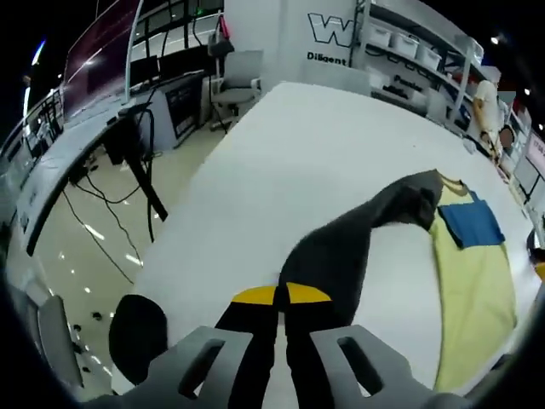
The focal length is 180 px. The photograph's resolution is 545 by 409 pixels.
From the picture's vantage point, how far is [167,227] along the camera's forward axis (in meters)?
0.197

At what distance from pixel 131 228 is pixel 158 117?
3.641 feet

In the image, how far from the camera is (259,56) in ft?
4.914

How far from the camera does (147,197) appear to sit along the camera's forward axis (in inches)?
17.75

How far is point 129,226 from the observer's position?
105.8cm

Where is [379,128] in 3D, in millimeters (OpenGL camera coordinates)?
(303, 226, -437)

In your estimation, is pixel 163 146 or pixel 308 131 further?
pixel 163 146

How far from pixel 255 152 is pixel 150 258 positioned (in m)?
0.236

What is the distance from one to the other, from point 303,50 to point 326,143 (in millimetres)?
2383

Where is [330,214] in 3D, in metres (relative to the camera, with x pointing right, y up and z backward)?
(0.067, -0.012, -0.218)

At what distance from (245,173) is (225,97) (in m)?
1.765

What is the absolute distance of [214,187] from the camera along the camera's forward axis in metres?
0.244

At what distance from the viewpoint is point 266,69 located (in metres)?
1.873

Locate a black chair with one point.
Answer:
(136, 332)

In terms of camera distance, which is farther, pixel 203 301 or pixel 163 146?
pixel 163 146

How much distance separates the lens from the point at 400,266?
16.7 cm

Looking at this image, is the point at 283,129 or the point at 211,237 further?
the point at 283,129

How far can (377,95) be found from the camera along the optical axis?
166.6cm
